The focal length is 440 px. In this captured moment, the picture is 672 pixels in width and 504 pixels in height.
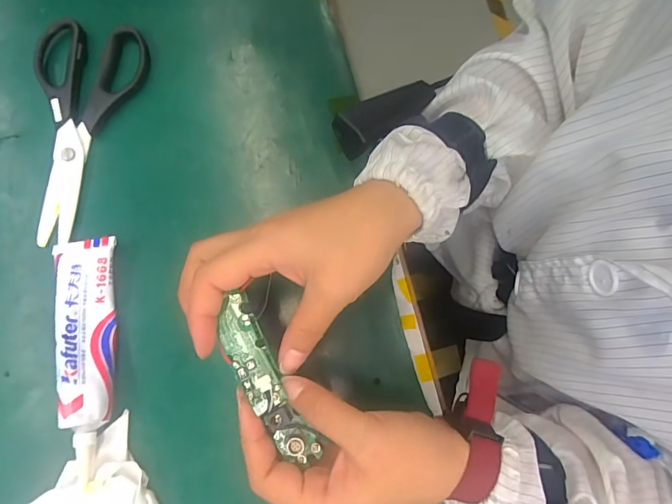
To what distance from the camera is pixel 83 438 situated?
30.1 centimetres

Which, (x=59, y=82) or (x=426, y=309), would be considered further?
(x=426, y=309)

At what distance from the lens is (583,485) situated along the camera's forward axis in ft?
0.82

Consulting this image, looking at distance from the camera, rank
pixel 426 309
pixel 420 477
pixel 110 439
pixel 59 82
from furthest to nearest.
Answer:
pixel 426 309 > pixel 59 82 > pixel 110 439 > pixel 420 477

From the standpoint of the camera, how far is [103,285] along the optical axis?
326mm

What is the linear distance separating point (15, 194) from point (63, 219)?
52 mm

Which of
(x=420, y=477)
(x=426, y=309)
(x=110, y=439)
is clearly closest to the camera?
(x=420, y=477)

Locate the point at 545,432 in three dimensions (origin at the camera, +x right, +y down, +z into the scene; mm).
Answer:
(135, 116, 284)

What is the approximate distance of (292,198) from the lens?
1.147 ft

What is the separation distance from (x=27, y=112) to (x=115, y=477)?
295 mm

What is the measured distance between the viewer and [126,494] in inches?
11.82

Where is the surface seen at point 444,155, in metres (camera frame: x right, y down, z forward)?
(0.062, -0.056, 0.253)

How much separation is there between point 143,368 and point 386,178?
0.756ft

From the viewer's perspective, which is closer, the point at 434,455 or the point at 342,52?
the point at 434,455

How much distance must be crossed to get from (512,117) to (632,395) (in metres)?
0.17

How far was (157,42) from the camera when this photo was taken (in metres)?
0.38

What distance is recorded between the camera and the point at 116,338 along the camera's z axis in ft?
1.07

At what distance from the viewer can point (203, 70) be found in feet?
1.23

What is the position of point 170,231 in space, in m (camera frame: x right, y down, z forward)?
(-0.130, -0.017, 0.347)

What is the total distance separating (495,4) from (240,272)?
1309 mm

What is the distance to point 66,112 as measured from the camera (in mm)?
357

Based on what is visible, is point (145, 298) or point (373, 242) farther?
point (145, 298)

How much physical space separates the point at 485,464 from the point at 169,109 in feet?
1.13
